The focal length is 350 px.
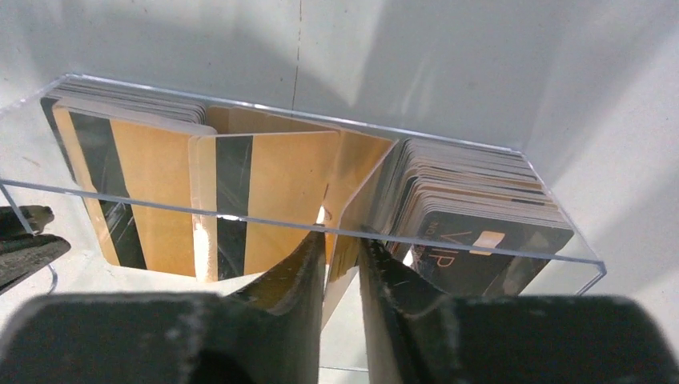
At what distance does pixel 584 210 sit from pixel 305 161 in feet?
0.476

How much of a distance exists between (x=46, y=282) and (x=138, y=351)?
0.855ft

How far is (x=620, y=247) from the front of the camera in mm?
193

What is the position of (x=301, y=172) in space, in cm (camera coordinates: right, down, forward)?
(-1.6, -0.9, 13.8)

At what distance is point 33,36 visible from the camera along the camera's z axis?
0.402 feet

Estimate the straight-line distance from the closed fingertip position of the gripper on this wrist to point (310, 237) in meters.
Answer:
0.026

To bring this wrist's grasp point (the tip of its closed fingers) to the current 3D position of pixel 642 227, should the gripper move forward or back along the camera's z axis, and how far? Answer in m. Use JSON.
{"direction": "forward", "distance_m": 0.032}

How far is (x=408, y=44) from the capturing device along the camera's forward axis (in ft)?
0.403

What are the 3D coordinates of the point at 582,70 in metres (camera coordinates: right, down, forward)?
(0.090, -0.046, 0.128)

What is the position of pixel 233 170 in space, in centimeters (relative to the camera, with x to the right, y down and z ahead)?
(-4.1, -0.9, 12.9)

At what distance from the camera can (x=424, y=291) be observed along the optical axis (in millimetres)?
79

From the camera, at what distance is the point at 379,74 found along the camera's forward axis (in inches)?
5.12

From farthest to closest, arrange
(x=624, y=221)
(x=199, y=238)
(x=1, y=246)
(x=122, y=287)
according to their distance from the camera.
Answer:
(x=122, y=287), (x=624, y=221), (x=199, y=238), (x=1, y=246)

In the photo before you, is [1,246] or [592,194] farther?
[592,194]

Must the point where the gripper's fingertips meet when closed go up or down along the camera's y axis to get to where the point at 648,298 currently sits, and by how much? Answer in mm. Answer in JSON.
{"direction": "down", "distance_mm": 52}

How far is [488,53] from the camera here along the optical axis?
4.89 inches

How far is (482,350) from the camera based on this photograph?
0.031m

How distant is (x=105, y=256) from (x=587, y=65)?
0.729 ft

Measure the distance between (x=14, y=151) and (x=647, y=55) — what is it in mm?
263

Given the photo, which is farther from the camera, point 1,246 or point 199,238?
point 199,238

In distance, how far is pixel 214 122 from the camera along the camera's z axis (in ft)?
0.451

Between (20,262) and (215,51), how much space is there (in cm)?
10.4

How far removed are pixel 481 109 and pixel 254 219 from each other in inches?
4.03

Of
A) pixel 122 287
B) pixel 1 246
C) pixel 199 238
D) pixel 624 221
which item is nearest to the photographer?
pixel 1 246

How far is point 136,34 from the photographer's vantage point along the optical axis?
0.121 metres

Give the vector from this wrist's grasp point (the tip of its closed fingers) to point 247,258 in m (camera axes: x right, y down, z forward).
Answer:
(-0.044, 0.014, 0.012)

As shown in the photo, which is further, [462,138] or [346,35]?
[462,138]
